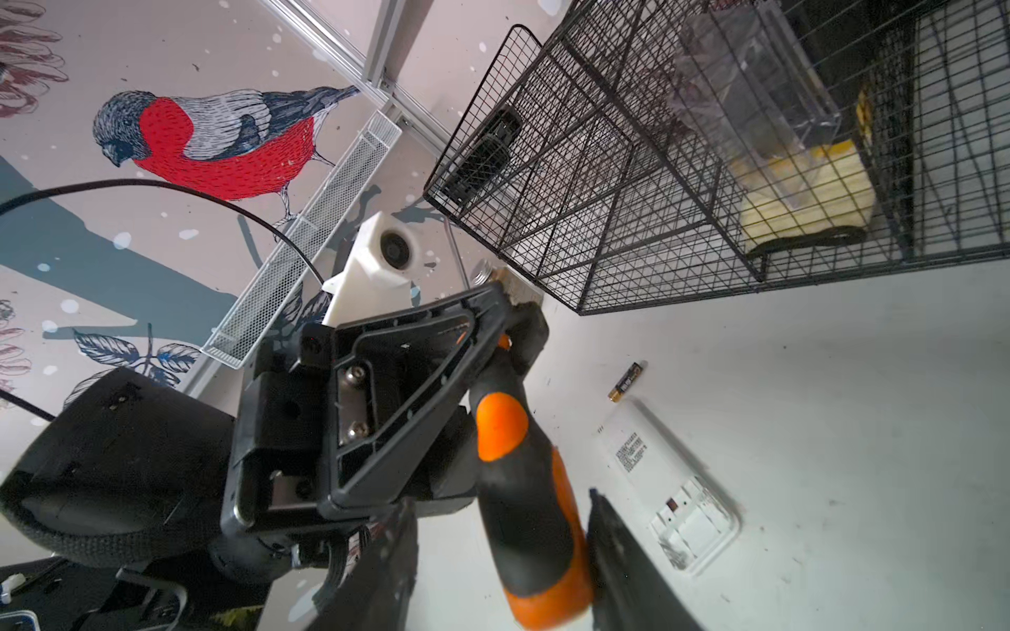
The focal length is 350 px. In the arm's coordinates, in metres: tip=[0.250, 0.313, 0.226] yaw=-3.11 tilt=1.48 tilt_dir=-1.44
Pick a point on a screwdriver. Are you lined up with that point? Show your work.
Screwdriver: pixel (524, 489)
Spot straight below the gripper: (499, 512)
Gap right in the image: about 0.013 m
Gap up in the image: about 0.000 m
Image right, in the arm's axes = (cos(yaw), sin(yaw)) = (cos(-3.11), sin(-3.11)) = (-1.000, -0.032)
Image up, in the arm's axes = (-sin(yaw), cos(yaw)) = (0.032, -1.000)
Move = gap right * image right + gap up * image up = 0.013 * (-1.000, -0.032) + 0.000 * (0.032, -1.000) = (-0.013, 0.000) m
Goal = tip + move = (0.250, 0.313) + (-0.013, 0.000) = (0.237, 0.313) m
Distance to move = sqrt((-0.013)^2 + 0.000^2) = 0.013 m
Lined up (within 0.02 m)? 0.013 < 0.02, so yes
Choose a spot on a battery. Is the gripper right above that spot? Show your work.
Battery: pixel (633, 373)
Spot straight below the gripper: (499, 512)
Gap right in the image: about -0.022 m (as if seen from straight overhead; perspective puts the point's pixel right of the landing spot)
Gap up in the image: about 0.206 m
Image right, in the arm's axes = (cos(yaw), sin(yaw)) = (cos(-3.11), sin(-3.11)) = (-1.000, -0.032)
Image up, in the arm's axes = (-sin(yaw), cos(yaw)) = (0.032, -1.000)
Move = gap right * image right + gap up * image up = -0.022 * (-1.000, -0.032) + 0.206 * (0.032, -1.000) = (0.029, -0.205) m
Goal = tip + move = (0.250, 0.313) + (0.029, -0.205) = (0.279, 0.108) m
Distance to move = sqrt(0.029^2 + (-0.205)^2) = 0.207 m
Lined up (within 0.02 m)? 0.207 >= 0.02, so no
